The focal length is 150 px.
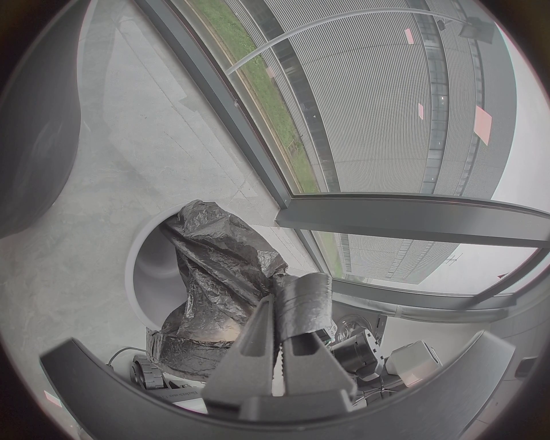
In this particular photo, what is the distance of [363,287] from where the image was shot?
4.973 ft

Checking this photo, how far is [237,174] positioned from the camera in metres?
0.538

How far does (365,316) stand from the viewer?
1.427m

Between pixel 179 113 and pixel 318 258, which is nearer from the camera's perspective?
pixel 179 113

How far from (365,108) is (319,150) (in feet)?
0.737

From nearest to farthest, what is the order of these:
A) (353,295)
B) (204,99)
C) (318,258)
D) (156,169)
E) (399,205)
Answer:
1. (156,169)
2. (204,99)
3. (399,205)
4. (318,258)
5. (353,295)

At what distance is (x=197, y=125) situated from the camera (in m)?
0.385

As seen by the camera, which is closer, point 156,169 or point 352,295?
point 156,169

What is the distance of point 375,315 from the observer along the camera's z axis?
137.4cm

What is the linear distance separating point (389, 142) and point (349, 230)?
0.358 m

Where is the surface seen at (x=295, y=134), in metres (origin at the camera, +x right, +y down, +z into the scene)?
(0.075, -0.317, 0.499)

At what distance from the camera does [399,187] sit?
1.581 feet

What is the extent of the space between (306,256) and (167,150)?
3.462 feet

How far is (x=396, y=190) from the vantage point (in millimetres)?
497

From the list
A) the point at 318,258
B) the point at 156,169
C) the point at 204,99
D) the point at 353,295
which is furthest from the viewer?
the point at 353,295

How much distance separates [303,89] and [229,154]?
329 mm

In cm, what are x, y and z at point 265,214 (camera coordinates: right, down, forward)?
(-4.6, -2.8, 68.7)

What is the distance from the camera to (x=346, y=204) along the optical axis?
0.607 m

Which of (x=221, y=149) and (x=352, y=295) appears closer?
(x=221, y=149)

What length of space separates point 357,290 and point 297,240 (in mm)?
1236

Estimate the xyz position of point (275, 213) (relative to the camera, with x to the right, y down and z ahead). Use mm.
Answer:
(3, -34, 752)

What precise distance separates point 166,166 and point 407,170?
2.554 feet

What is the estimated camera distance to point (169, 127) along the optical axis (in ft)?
1.045
